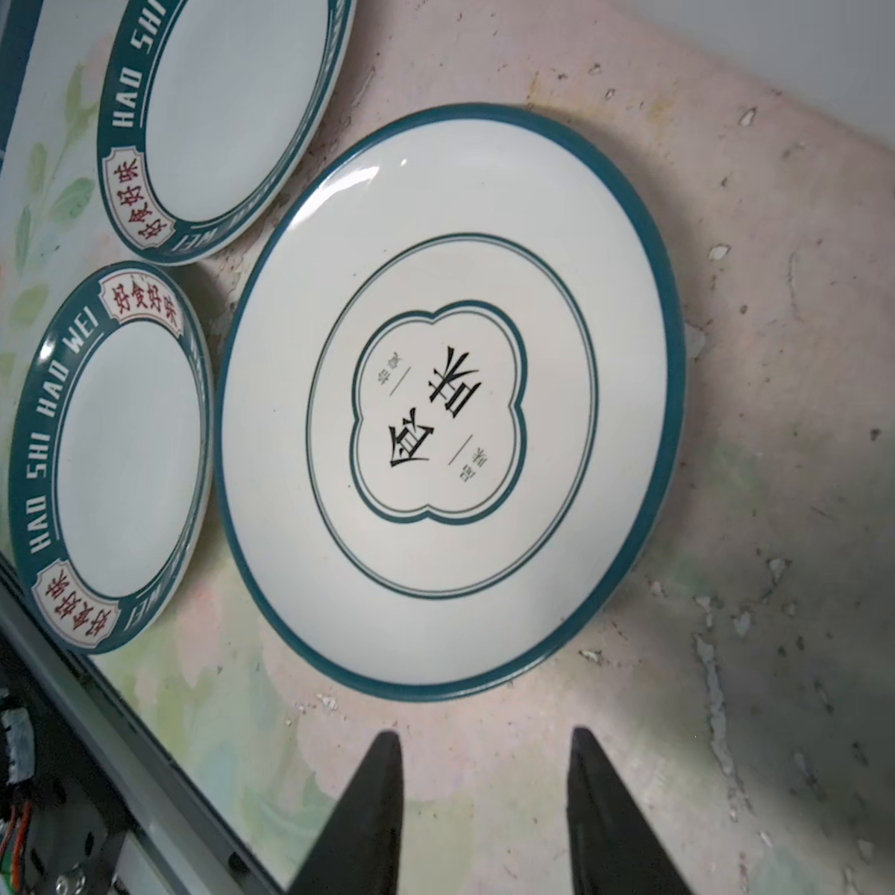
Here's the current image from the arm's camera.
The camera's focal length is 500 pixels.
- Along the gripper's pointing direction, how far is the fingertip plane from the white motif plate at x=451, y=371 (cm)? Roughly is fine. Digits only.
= 11
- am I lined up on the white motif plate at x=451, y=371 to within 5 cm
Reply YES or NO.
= YES.
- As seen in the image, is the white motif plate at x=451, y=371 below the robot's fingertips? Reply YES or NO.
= NO.
